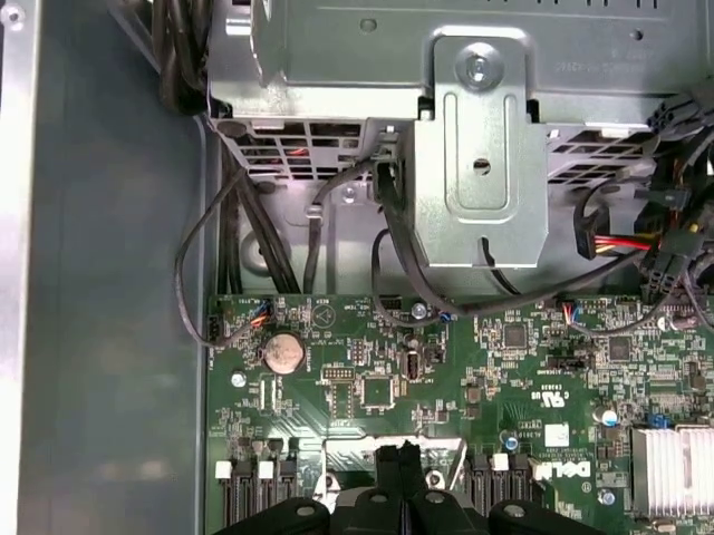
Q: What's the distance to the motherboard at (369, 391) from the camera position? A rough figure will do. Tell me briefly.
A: Somewhere near 0.23 m.
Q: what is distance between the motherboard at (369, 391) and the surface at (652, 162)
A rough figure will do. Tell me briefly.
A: roughly 0.17 m
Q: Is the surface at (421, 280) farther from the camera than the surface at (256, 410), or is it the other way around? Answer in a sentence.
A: It would be the surface at (256, 410).
